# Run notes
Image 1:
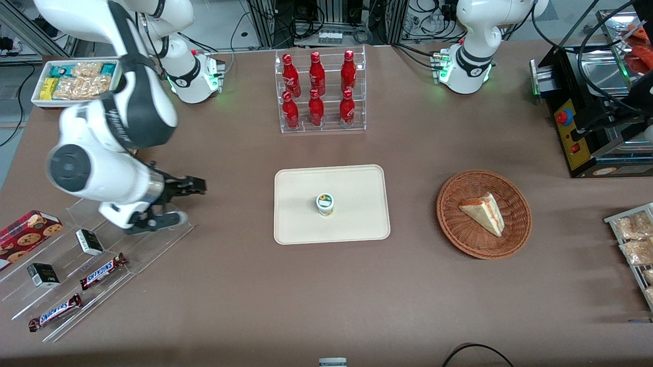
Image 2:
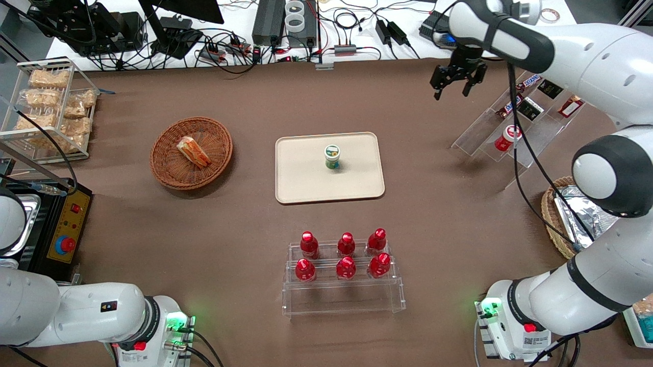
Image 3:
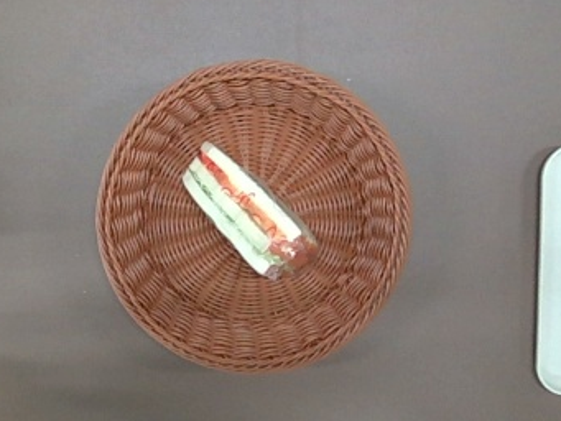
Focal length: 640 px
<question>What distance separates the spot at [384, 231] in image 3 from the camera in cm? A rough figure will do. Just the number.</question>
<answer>59</answer>
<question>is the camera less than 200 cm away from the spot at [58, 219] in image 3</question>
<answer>yes</answer>
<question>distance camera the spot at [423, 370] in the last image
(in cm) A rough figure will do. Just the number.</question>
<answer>66</answer>
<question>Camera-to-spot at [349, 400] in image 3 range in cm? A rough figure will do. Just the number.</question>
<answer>66</answer>
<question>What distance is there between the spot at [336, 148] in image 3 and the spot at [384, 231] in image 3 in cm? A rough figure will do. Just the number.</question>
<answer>9</answer>
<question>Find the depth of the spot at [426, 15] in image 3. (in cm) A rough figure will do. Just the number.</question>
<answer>63</answer>
